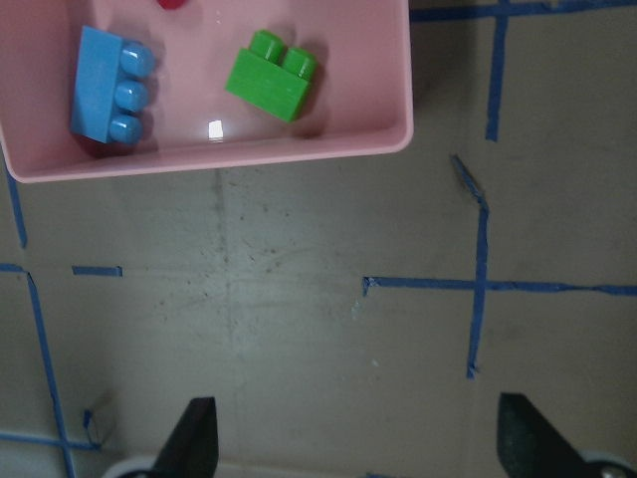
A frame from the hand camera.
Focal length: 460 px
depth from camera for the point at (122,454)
Approx. 0.576m.

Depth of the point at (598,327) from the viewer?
Approx. 0.431m.

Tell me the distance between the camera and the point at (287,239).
Approx. 0.459m.

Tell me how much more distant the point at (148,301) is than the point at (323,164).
Approx. 0.075m.

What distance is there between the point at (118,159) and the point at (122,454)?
Approx. 0.376m.

